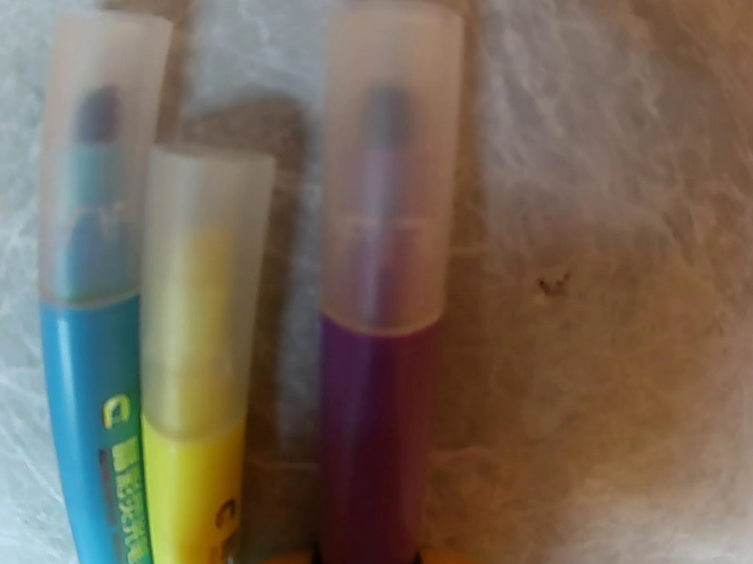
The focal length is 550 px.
Moving a pointer rightward across the image, is the blue pen at (90,406) reached after the purple pen at (376,419)? Answer: no
To push the yellow pen at (190,486) away from the purple pen at (376,419), which side of the yellow pen at (190,486) does my hand go on, right or left, from the camera's view? Answer: right
Taking x to grow rightward, would the offset dx = x_object - x_centre for the blue pen at (90,406) be positive or negative? Answer: negative
